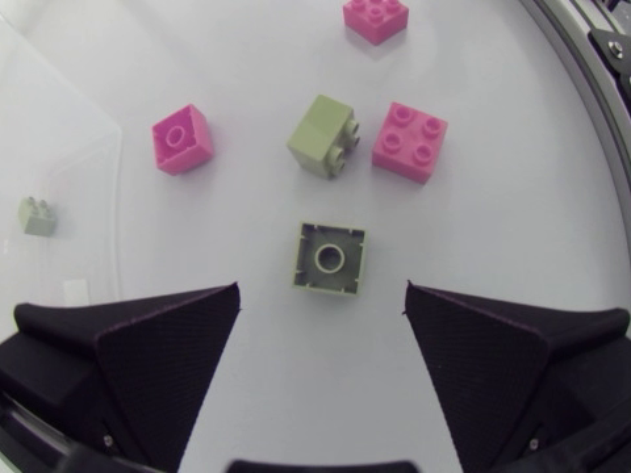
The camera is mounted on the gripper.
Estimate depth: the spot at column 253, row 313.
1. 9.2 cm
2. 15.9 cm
2
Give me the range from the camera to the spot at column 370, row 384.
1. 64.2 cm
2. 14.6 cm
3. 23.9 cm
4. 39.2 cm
2
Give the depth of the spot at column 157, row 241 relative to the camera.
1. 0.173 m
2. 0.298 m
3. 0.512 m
1
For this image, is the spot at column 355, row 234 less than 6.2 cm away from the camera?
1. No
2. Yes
1
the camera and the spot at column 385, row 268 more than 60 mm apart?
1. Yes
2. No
1
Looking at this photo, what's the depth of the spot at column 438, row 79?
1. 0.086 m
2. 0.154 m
2
